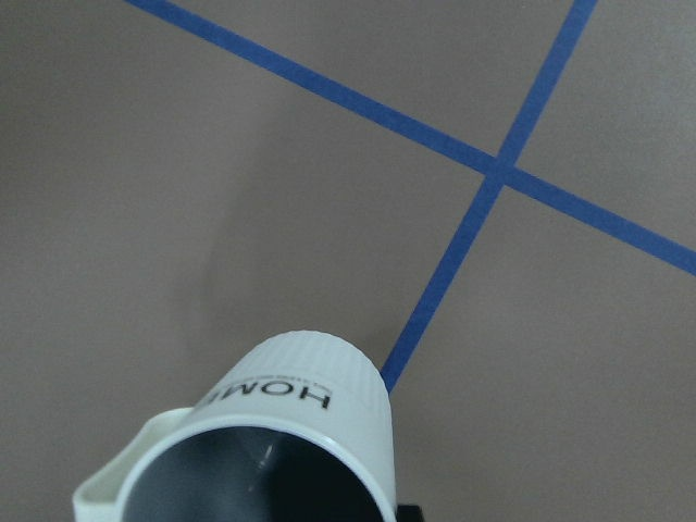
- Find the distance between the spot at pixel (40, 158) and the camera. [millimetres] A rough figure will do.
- 285 millimetres.
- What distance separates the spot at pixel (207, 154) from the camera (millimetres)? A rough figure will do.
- 270 millimetres.
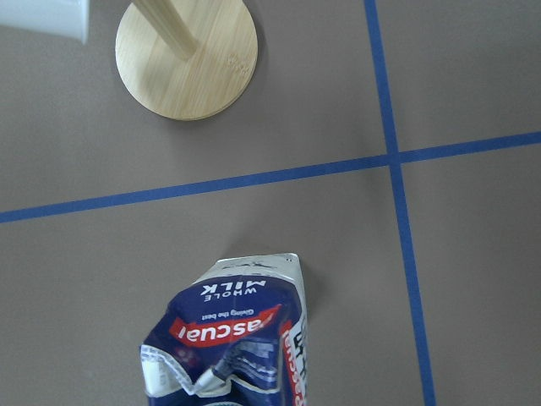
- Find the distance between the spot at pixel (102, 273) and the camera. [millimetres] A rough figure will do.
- 366 millimetres.
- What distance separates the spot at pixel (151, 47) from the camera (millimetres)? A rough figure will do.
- 350 millimetres.
